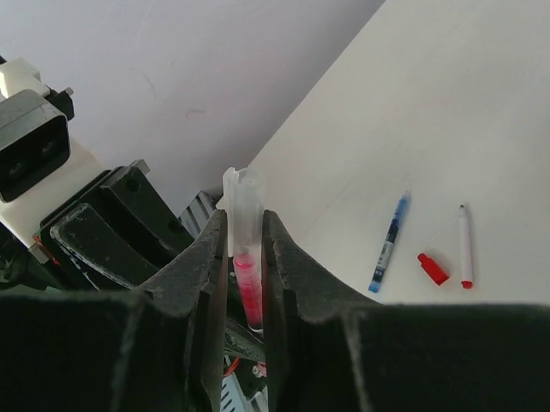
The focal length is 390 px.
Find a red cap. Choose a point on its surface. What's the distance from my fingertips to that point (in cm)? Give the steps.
Where the fingertips would meet: at (246, 216), depth ≈ 14.9 cm
Red cap: at (435, 272), depth ≈ 38.0 cm
Forward = object depth - fingertip depth = 38.0 - 14.9 = 23.1 cm
Right of the fingertips ≈ 18.2 cm
Down from the fingertips ≈ 8.1 cm
Distance = sqrt(forward^2 + right^2 + down^2) = sqrt(23.1^2 + 18.2^2 + 8.1^2) = 30.5 cm
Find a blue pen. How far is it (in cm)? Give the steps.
Pixel: (391, 237)
Edge pixels: (373, 291), (406, 192)
Apparent size = sqrt((406 - 373)^2 + (291 - 192)^2) = 104 px
Actual size ≈ 12.1 cm
Depth = focal length * actual size / apparent size = 390 * 12.1 / 104 = 45.4 cm
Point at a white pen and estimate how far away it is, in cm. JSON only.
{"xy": [464, 224], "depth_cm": 38.7}
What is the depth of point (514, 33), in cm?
46.4
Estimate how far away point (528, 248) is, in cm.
34.2
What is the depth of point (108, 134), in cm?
67.8
